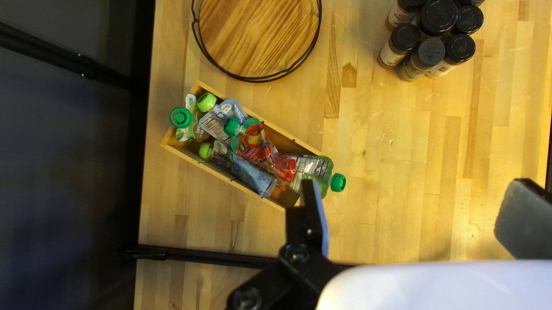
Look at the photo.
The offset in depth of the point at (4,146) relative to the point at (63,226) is -0.12 meters.
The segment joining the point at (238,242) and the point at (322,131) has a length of 0.28 meters.
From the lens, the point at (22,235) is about 0.57 meters away.
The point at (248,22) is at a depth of 0.64 meters.
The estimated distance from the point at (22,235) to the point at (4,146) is 0.16 meters.
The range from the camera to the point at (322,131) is 0.65 meters.
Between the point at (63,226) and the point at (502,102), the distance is 0.88 meters.
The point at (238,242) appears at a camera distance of 0.66 meters.
